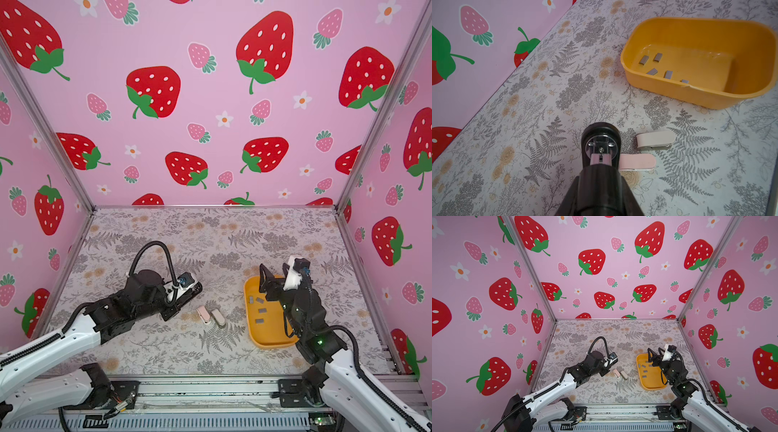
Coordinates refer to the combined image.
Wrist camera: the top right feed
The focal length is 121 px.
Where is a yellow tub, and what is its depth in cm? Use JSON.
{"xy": [712, 102], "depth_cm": 21.2}
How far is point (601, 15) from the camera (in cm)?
46.8
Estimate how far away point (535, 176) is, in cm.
28.0
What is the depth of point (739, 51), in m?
0.255
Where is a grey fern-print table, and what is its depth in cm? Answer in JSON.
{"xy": [562, 104], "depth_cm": 34.3}
